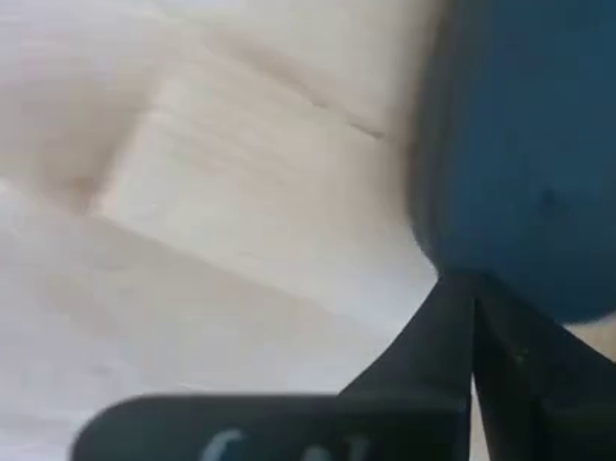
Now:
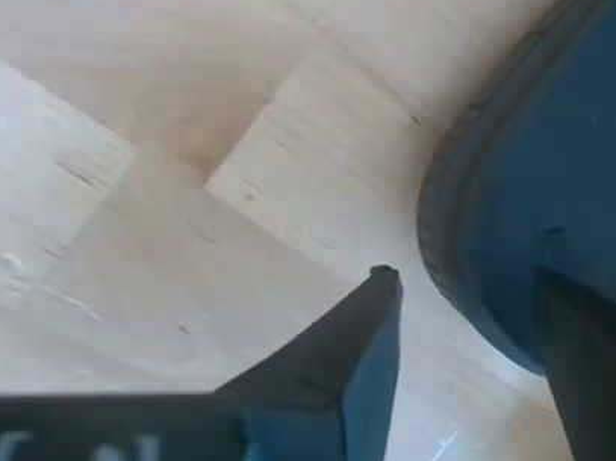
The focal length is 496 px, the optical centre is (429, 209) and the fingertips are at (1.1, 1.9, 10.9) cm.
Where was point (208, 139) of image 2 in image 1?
[83, 160]
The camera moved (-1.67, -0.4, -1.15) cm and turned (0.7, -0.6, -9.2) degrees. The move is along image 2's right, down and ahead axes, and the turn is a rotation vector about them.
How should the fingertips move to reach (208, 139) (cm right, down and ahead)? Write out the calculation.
In image 1: (83, 160)
Lens distortion: small
With the camera's turn undone = (83, 160) rotated by (-0.7, 0.6, 9.2) degrees = (103, 113)
Shift in x = 103 - 208 = -105 px
Pixels from centre = 103 - 429 = -326 px
Depth = (focal length × move right - pixels from centre × move ahead) / shift = (496 × (-1.67) - (-326) × (-1.15)) / (-105) = (-828.32 - 374.9) / (-105) = -1203.22 / (-105) = 11.5 cm
Right of the camera = (x - centre x) × depth / focal length = (208 - 429) × 11.5 / 496 = -5.1 cm
Down from the camera = (y - centre y) × depth / focal length = (139 - 209) × 11.5 / 496 = -1.6 cm
Offset = (right, down, depth) - fingertips = (-5.1, -1.6, 11.5) - (1.1, 1.9, 10.9) = (-6.2, -3.5, 0.6) cm
Is that point where the fingertips would close? no
